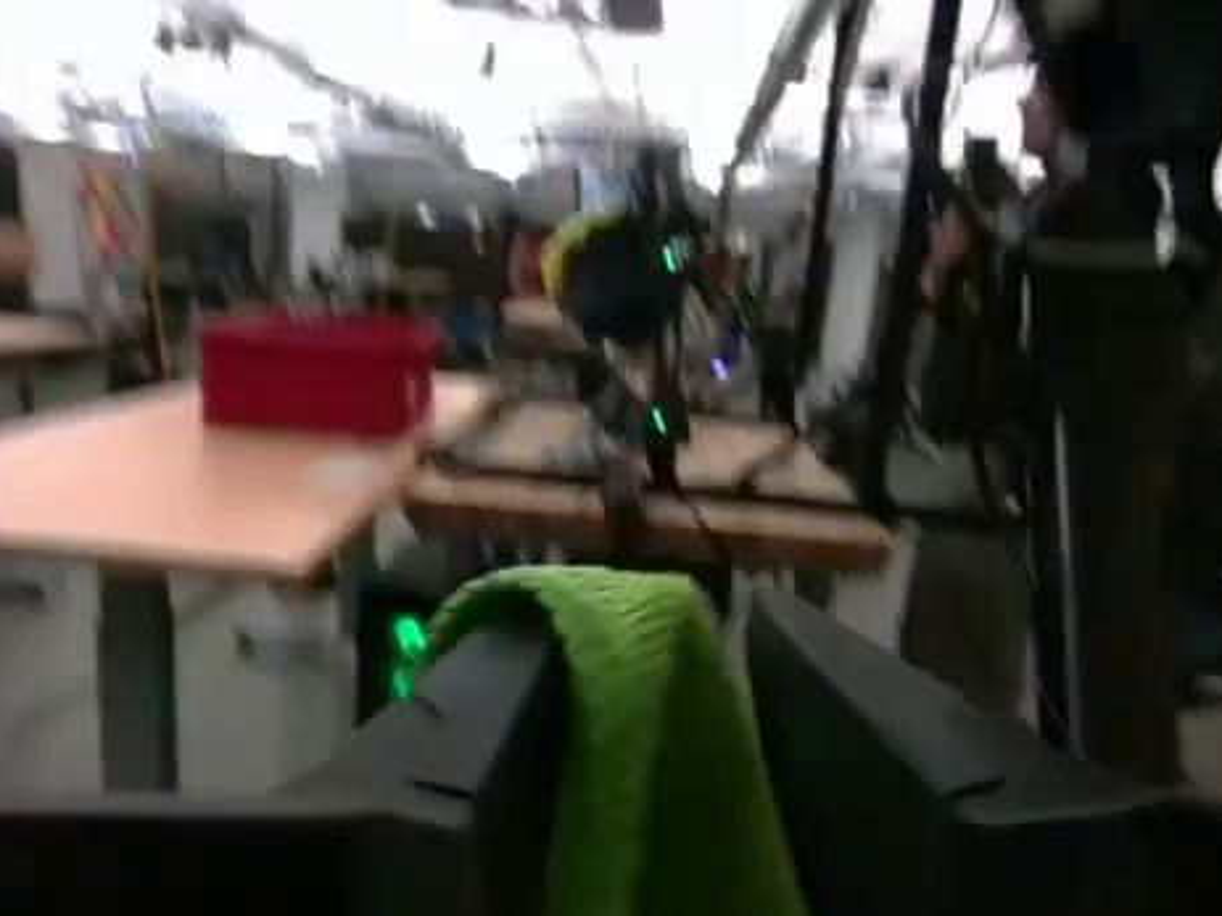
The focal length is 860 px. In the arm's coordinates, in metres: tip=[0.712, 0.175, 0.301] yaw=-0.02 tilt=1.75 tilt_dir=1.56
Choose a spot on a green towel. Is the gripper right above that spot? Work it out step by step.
Green towel: at (669, 848)
Spot straight below the gripper: (668, 631)
Gap right in the picture ≈ 0.001 m
Gap up in the picture ≈ -0.011 m
Picture right, in the arm's axes = (cos(yaw), sin(yaw)) = (cos(-0.02), sin(-0.02)) = (1.000, -0.020)
Picture up, in the arm's axes = (-sin(yaw), cos(yaw)) = (0.020, 1.000)
Move = gap right × picture right + gap up × picture up = 0.001 × (1.000, -0.020) + (-0.011) × (0.020, 1.000) = (0.001, -0.011) m
New position = tip + move = (0.712, 0.175) + (0.001, -0.011) = (0.713, 0.164) m
Distance to move = √(0.001² + (-0.011)²) = 0.011 m
Lined up (within 0.02 m)? 0.011 < 0.02, so yes
